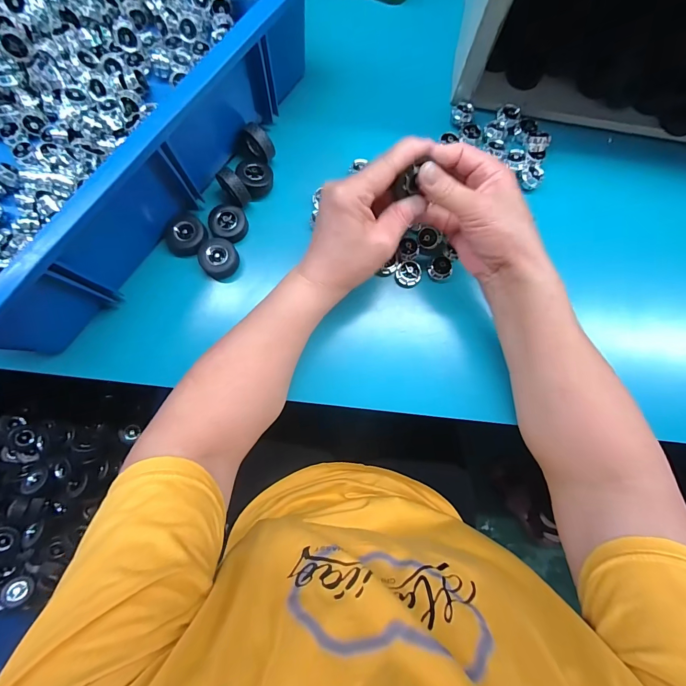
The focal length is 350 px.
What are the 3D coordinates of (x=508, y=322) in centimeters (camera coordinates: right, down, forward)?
(14.0, -1.8, 29.8)

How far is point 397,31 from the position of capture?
1.521 feet

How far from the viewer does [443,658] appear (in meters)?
0.20

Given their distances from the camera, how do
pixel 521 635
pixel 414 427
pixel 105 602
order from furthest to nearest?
pixel 414 427, pixel 521 635, pixel 105 602

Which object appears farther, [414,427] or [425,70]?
[414,427]

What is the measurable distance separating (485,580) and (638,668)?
95 millimetres

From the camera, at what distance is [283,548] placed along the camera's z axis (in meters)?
0.28

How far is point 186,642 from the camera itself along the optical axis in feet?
0.61

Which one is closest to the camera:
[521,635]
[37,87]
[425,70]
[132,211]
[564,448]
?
[521,635]

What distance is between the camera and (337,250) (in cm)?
27.3

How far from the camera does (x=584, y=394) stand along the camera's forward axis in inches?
11.14

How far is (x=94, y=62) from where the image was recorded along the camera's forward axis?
0.36m

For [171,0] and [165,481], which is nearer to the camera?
[165,481]

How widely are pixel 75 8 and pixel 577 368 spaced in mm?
602

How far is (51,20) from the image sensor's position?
357 millimetres

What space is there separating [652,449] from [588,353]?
0.09 meters

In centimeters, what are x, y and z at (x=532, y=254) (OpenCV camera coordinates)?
(14.7, -6.9, 27.2)

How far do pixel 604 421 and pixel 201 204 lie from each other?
42.1cm

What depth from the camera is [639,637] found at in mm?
204

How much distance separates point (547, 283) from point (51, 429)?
652 millimetres

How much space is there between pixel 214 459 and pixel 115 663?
0.14 m

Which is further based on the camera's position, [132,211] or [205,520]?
[132,211]

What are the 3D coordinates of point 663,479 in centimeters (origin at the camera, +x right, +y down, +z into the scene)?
(25.0, 10.6, 27.4)
